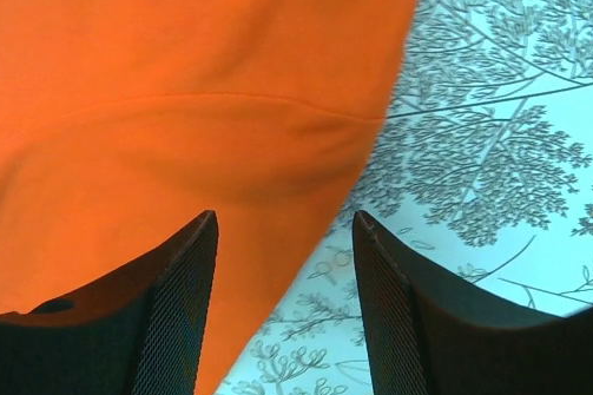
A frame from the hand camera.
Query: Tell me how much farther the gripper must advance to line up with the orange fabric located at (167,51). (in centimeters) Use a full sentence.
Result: The forward offset of the orange fabric located at (167,51) from the gripper's fingertips along the approach axis is 5.7cm.
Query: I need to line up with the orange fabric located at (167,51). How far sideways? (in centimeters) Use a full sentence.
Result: To be in line with the orange fabric located at (167,51), the fingertips should slide 4.2cm to the left.
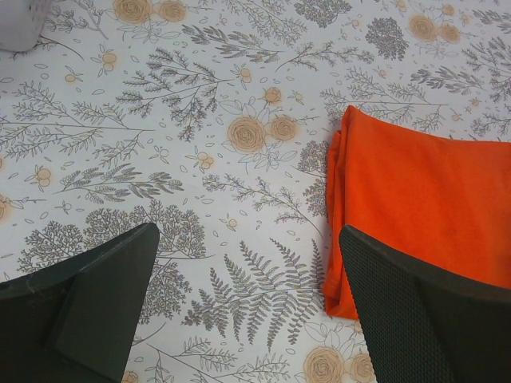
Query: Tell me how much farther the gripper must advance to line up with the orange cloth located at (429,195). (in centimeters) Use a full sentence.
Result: The forward offset of the orange cloth located at (429,195) from the gripper's fingertips along the approach axis is 12.5cm.
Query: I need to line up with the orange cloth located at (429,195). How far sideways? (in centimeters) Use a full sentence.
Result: To be in line with the orange cloth located at (429,195), the fingertips should slide 18.8cm to the right.
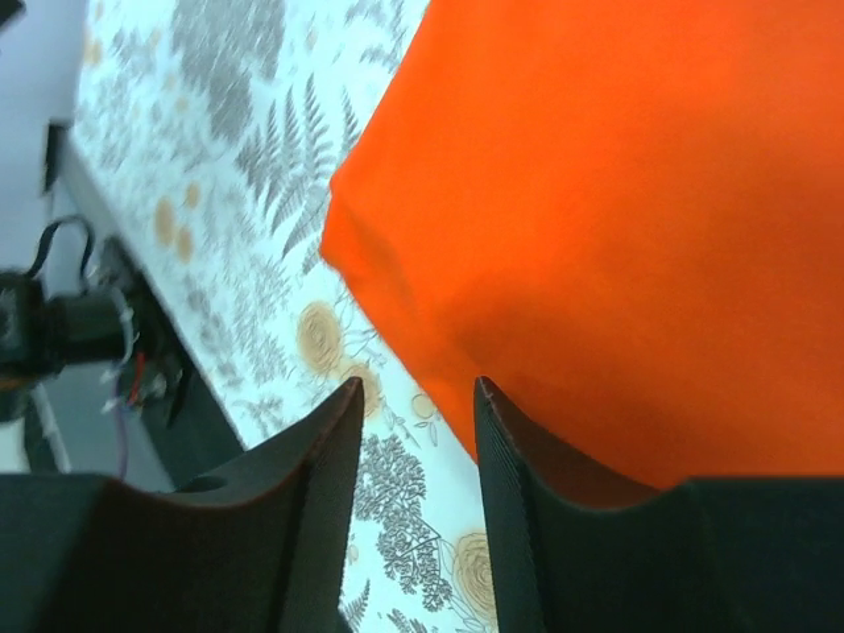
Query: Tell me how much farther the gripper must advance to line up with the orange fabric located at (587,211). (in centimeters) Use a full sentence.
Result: The forward offset of the orange fabric located at (587,211) from the gripper's fingertips along the approach axis is 3.6cm.
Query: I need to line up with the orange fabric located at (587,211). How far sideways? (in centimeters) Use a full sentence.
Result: To be in line with the orange fabric located at (587,211), the fingertips should slide 4.8cm to the right.
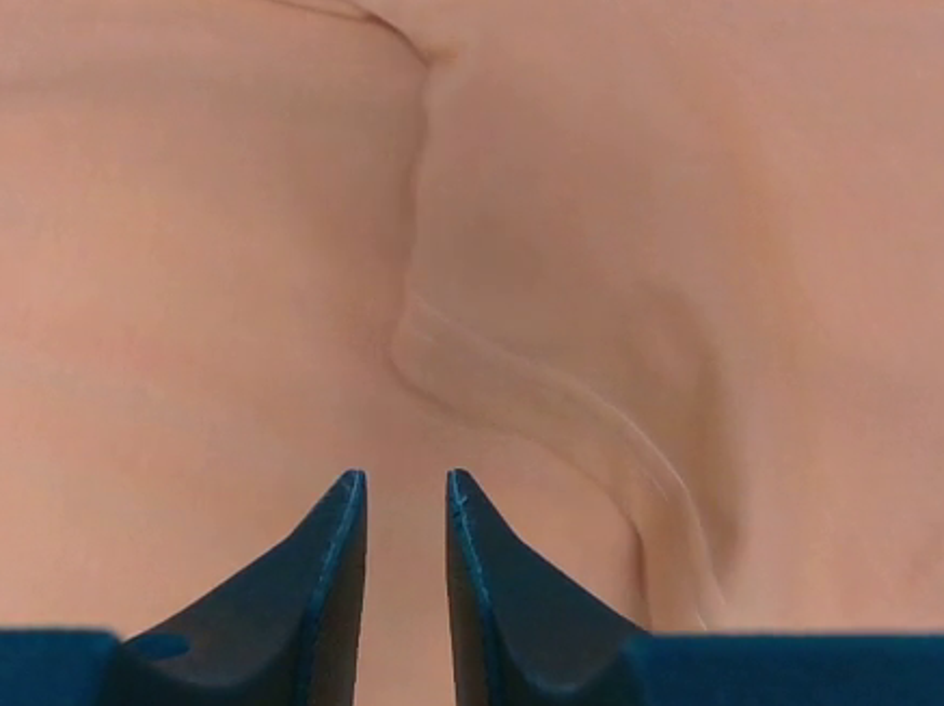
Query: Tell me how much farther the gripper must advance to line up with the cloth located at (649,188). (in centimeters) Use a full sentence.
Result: The forward offset of the cloth located at (649,188) from the gripper's fingertips along the approach axis is 7.1cm.
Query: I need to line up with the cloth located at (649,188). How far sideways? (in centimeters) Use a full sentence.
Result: To be in line with the cloth located at (649,188), the fingertips should slide 5.3cm to the right.
